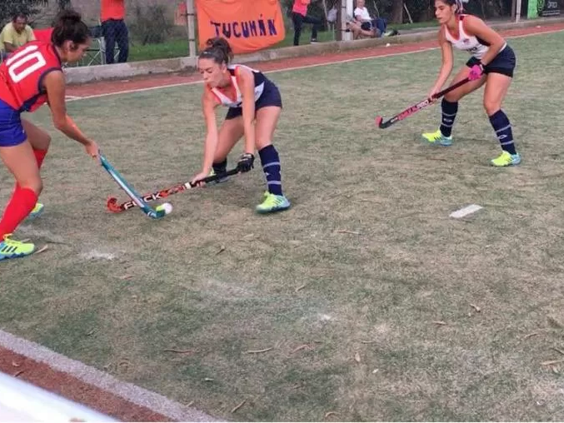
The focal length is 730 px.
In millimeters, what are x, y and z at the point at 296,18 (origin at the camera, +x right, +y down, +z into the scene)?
(342, -4365, 16602)

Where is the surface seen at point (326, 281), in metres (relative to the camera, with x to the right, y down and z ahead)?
(0.25, 0.39, 4.07)

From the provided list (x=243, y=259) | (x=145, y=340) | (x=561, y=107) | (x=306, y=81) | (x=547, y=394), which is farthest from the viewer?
(x=306, y=81)

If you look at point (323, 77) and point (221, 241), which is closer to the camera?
point (221, 241)

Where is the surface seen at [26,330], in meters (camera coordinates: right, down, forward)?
(-1.24, 0.58, 3.65)

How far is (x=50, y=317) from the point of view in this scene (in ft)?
12.4

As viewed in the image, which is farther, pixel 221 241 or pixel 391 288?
pixel 221 241

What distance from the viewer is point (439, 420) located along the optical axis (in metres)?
2.72

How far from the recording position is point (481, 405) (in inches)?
111

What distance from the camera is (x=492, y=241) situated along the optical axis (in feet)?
14.8

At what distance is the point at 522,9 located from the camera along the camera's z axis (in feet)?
79.1

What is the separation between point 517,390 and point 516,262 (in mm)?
1433

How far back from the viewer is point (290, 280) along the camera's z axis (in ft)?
13.5

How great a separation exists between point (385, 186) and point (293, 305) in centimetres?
227

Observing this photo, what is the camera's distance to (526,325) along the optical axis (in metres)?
3.44

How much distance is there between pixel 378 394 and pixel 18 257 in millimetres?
2656

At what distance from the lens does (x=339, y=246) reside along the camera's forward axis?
4.60 m

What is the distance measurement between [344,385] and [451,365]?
484 millimetres

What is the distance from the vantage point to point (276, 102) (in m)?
5.59

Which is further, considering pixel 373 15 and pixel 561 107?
pixel 373 15

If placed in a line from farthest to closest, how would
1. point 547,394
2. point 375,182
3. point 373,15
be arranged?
point 373,15, point 375,182, point 547,394

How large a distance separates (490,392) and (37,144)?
139 inches

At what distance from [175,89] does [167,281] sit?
7.70 metres
